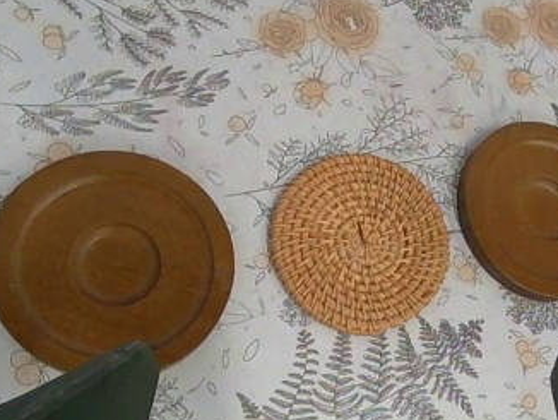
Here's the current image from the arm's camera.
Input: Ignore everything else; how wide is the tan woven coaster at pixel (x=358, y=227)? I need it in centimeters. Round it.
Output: 9 centimeters
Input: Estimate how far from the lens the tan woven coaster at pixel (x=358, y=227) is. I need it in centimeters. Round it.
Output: About 36 centimeters from the camera.
